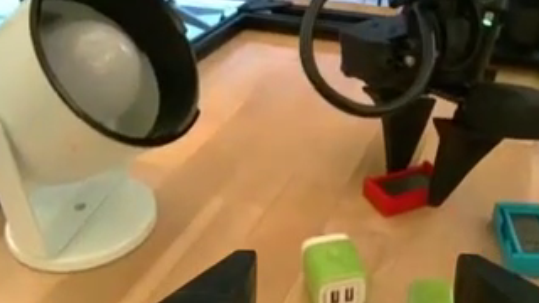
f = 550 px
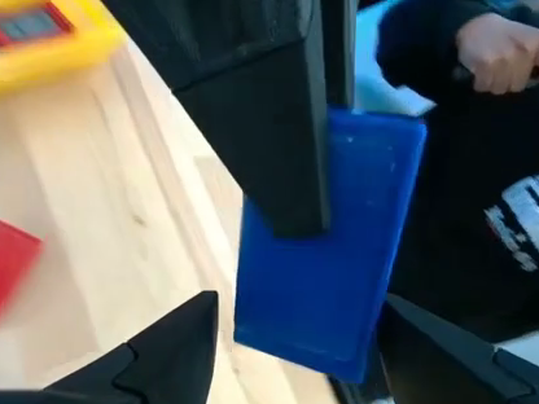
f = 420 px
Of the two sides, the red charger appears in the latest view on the left.
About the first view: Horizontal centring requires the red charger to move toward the left.
